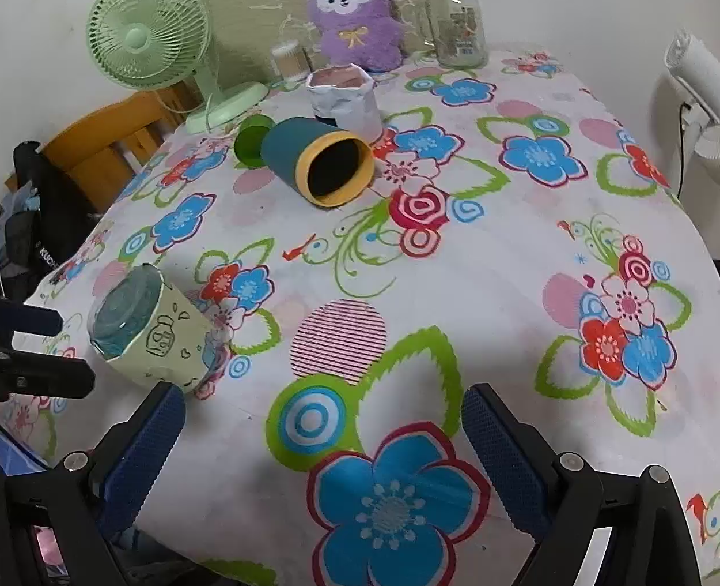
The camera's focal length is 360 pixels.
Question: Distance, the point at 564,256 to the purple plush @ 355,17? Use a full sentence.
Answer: The vector from the point at 564,256 to the purple plush @ 355,17 has a length of 18 in.

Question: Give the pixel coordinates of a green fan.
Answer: 150,37

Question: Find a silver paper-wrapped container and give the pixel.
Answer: 343,104

